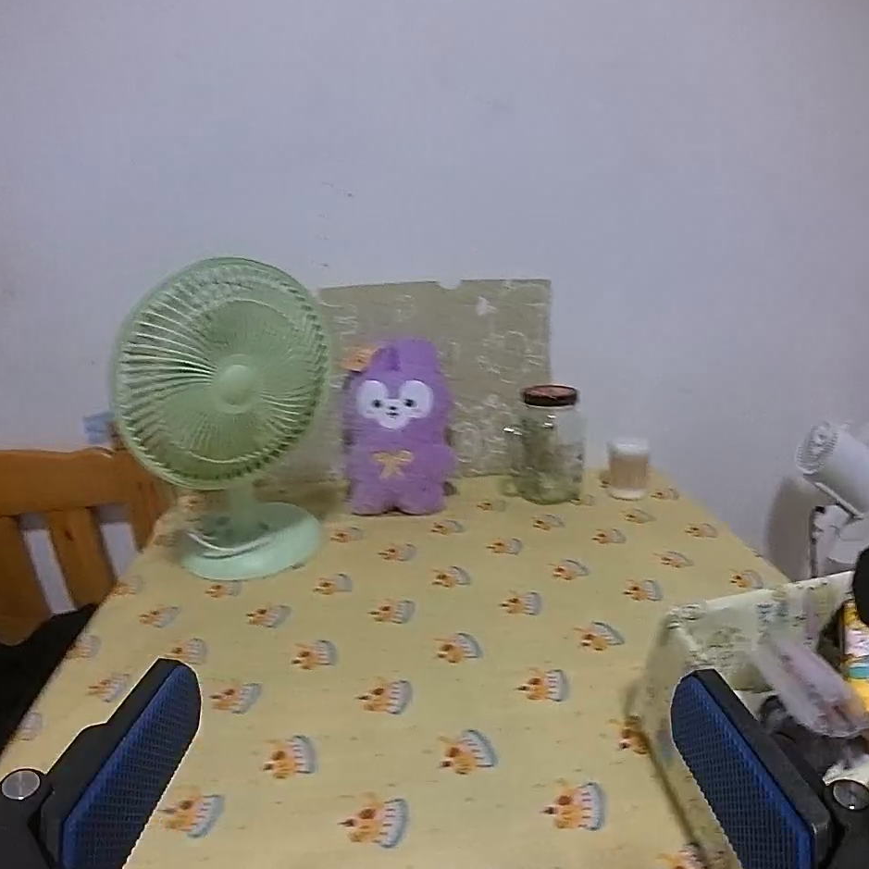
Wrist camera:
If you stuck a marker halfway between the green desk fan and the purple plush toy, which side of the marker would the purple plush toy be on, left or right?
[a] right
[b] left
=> [a] right
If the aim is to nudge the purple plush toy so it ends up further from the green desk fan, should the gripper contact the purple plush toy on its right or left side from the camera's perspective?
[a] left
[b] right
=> [a] left
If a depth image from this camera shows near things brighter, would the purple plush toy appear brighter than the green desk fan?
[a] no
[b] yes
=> [a] no
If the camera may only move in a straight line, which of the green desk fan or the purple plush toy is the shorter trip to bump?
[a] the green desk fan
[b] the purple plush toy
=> [a] the green desk fan
